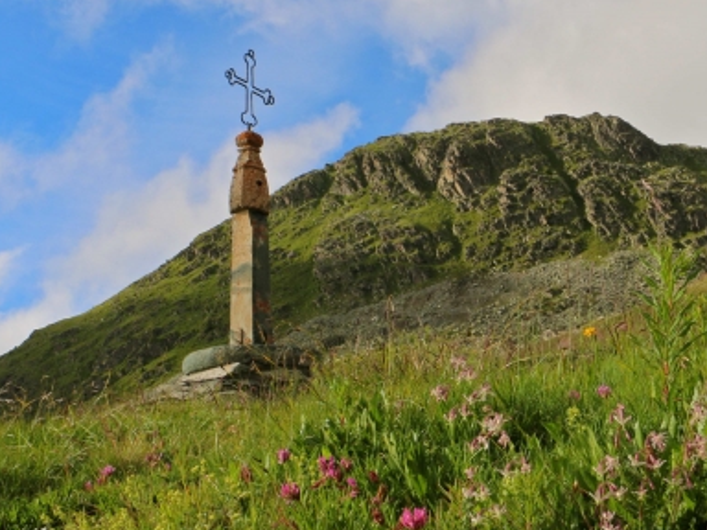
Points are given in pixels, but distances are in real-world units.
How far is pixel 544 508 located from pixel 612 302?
3.39m

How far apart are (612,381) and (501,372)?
0.85 metres

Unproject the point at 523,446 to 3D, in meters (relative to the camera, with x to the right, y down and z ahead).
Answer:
(0.91, 0.97, 3.97)

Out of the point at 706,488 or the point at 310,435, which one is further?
the point at 310,435

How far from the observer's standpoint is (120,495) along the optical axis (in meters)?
5.24

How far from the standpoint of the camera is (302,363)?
13386 millimetres

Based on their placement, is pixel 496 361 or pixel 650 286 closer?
pixel 650 286

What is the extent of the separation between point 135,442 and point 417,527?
4.91 meters

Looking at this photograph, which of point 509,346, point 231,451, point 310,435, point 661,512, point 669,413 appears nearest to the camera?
point 661,512

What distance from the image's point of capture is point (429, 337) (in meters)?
7.96

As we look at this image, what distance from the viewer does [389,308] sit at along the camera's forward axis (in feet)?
21.3

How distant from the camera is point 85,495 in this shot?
227 inches

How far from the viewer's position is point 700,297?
4.26 meters

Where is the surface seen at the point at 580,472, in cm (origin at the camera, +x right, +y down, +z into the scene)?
(91, 83, 297)

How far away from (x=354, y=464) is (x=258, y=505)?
53 cm

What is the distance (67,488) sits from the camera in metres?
5.85

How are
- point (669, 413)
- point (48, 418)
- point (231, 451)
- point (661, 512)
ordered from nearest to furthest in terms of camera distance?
point (661, 512) → point (669, 413) → point (231, 451) → point (48, 418)

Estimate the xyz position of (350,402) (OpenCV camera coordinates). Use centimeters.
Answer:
(-2, 84, 454)

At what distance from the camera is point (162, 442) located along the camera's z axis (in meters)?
7.22

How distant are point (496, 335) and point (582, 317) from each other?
1.04 m

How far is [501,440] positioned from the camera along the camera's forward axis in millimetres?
3282

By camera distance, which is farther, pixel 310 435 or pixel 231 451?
pixel 231 451

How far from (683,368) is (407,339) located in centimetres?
399
